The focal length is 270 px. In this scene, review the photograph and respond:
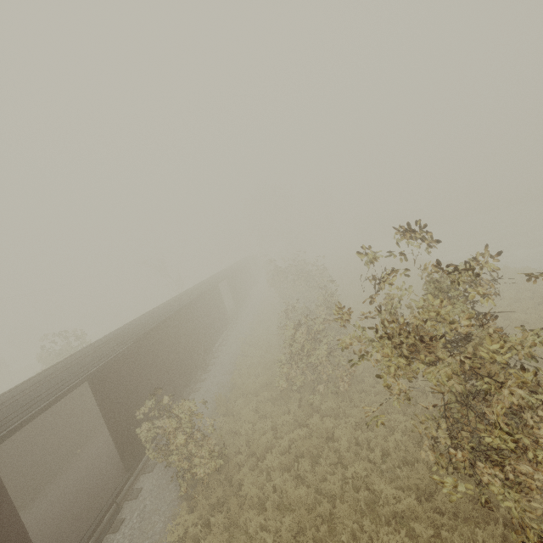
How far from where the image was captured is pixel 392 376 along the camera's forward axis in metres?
4.76

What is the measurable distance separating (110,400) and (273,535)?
6.27 meters

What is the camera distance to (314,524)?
7.07 meters

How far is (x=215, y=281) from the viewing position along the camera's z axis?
23422 millimetres

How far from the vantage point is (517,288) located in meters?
16.3

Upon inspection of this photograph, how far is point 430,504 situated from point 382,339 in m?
5.29

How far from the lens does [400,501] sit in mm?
7176

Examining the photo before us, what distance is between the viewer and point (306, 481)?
28.5 ft

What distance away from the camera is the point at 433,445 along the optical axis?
566 cm

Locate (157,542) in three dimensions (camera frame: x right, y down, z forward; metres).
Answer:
(-3.24, 7.70, 7.71)

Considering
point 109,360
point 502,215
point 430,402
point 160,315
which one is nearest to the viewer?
point 109,360

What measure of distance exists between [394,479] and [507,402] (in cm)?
592

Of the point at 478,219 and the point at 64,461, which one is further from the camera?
the point at 478,219

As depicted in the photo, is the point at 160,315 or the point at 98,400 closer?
the point at 98,400

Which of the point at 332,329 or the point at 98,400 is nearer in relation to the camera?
the point at 98,400

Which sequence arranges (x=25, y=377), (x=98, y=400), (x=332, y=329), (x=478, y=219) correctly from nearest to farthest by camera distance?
(x=98, y=400) < (x=332, y=329) < (x=25, y=377) < (x=478, y=219)

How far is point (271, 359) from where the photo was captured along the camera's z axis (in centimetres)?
1753
